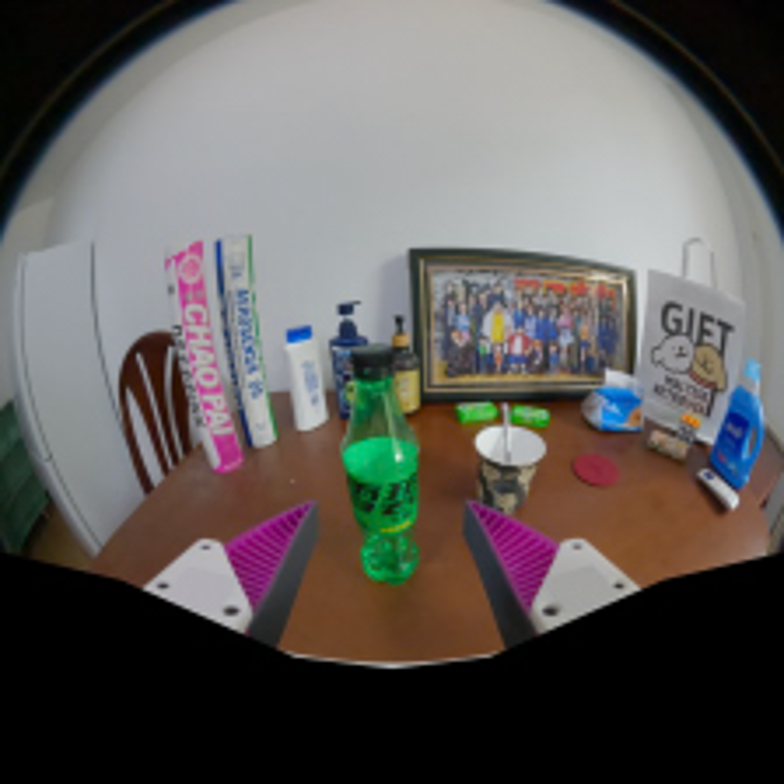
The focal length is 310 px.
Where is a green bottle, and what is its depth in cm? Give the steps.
Location: (379, 449)
Endpoints: (348, 470), (417, 457)
Size in the image = sqrt((417 - 348)^2 + (470 - 457)^2) = 70 px
Real size ≈ 5.3 cm
Distance from the camera = focal length * real size / size in the image = 310 * 5.3 / 70 = 23.5 cm
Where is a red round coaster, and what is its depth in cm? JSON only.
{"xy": [593, 470], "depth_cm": 42.2}
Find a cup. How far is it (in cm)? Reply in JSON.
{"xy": [502, 484], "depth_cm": 35.0}
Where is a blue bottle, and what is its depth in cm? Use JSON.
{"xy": [348, 337], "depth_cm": 59.2}
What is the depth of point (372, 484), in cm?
22.1
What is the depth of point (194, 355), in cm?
39.2
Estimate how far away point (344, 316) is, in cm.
58.5
